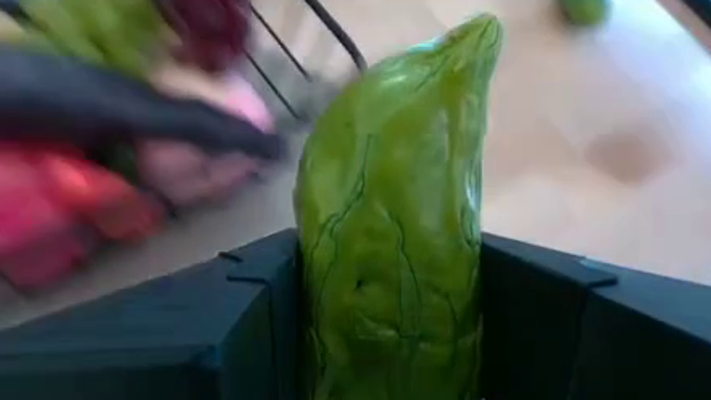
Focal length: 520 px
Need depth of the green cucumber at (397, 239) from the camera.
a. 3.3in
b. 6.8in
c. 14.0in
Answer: a
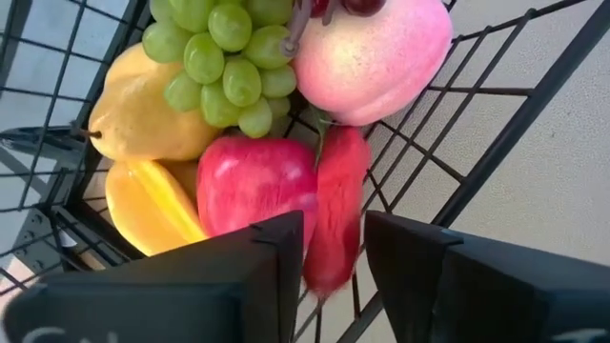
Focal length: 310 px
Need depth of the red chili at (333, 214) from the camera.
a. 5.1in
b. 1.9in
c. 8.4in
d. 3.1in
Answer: a
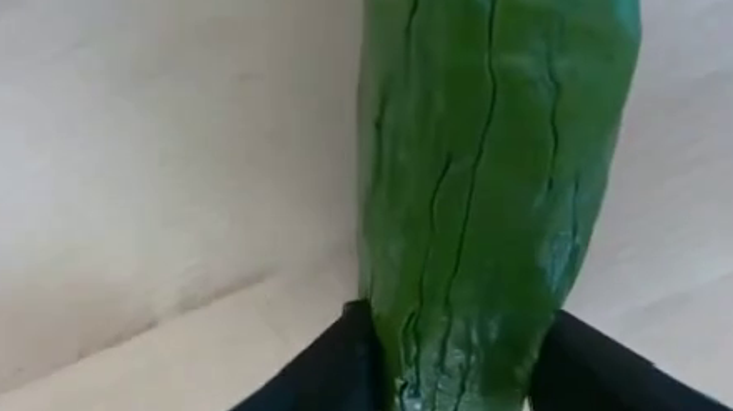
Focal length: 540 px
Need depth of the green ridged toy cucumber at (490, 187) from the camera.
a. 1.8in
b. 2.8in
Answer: b
